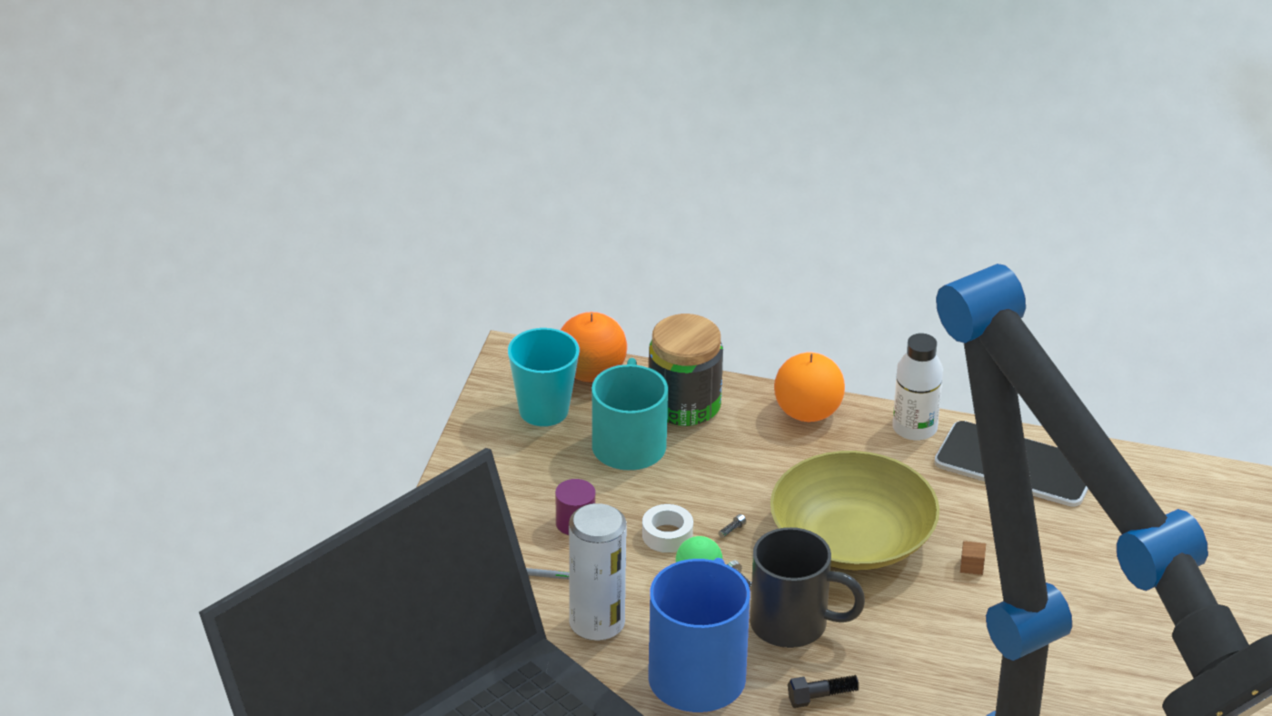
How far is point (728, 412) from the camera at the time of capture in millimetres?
3356

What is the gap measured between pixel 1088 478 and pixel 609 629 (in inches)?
22.08

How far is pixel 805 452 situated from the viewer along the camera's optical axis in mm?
3309

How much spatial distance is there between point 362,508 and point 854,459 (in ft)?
4.44

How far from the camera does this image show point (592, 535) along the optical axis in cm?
301.0

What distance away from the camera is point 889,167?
5.09 m

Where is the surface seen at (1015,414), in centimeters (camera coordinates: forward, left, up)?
(278.4, -32.4, -4.8)

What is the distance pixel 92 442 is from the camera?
4562 millimetres

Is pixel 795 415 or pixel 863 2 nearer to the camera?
pixel 795 415

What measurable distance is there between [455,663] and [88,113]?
7.788 ft

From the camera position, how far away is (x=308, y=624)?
2.90m

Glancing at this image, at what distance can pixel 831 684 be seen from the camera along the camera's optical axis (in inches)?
119.16

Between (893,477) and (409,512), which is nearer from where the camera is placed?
(409,512)

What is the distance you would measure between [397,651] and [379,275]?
1.94 m

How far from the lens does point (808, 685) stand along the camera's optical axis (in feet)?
9.90

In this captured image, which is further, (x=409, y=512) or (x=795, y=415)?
(x=795, y=415)

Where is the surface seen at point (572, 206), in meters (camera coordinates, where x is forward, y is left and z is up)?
(5.005, 0.097, 0.232)
